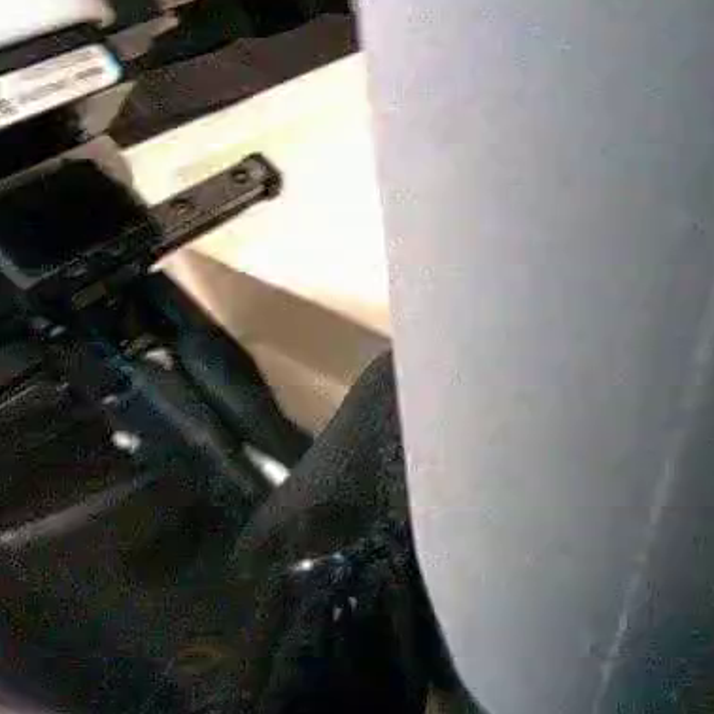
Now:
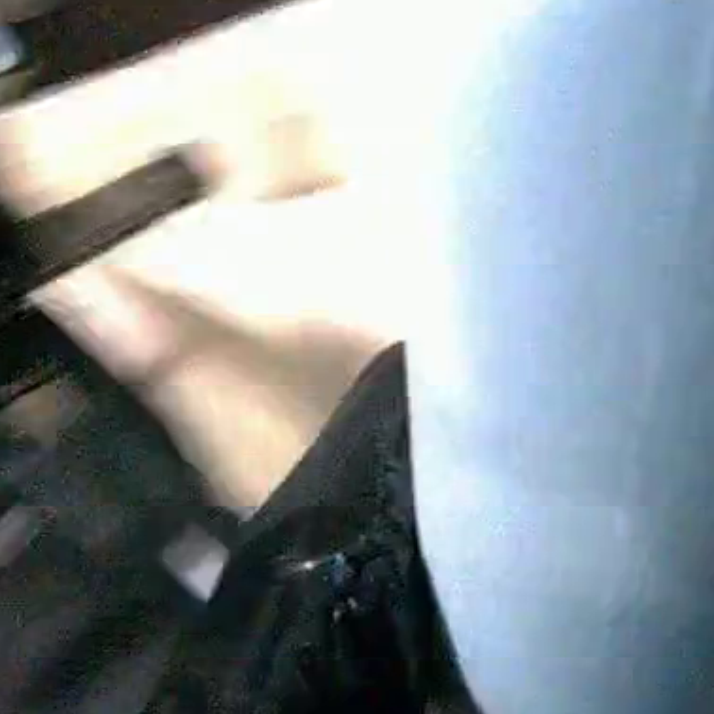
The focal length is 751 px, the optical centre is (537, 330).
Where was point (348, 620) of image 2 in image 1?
on the gripper
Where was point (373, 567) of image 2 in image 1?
on the gripper
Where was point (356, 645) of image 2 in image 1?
on the gripper
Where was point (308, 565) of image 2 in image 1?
on the gripper
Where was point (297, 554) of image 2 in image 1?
on the gripper
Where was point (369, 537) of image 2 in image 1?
on the gripper
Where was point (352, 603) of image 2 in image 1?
on the gripper
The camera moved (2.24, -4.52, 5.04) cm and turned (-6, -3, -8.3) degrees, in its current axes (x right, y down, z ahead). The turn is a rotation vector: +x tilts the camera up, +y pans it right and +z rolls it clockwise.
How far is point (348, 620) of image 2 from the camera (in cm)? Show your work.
Same point in image 1: it moves with the camera, so can't triangulate
Depth ≈ 6.5 cm
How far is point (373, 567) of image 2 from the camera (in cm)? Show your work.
Same point in image 1: it moves with the camera, so can't triangulate
Depth ≈ 6.7 cm
